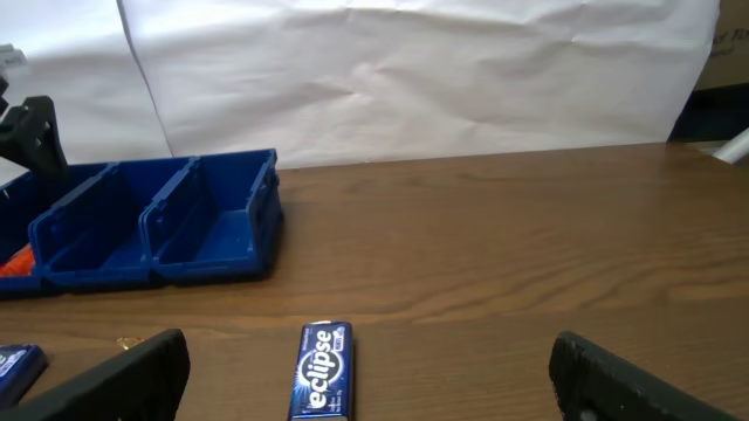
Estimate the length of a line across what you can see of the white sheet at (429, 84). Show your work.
Physical span ≈ 80.1 cm
Opposite edges: (151, 84), (694, 84)
Span in the image = 694 − 151 = 543 px
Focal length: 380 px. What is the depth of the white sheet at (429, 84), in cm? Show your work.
Depth = focal length × physical span / span in the image = 380 × 80.1 / 543 = 56.1 cm
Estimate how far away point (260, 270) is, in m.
0.364
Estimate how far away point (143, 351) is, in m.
0.080
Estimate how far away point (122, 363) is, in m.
0.074
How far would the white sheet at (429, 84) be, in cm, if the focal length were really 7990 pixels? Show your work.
Depth = focal length × physical span / span in the image = 7990 × 80.1 / 543 = 1178.6 cm
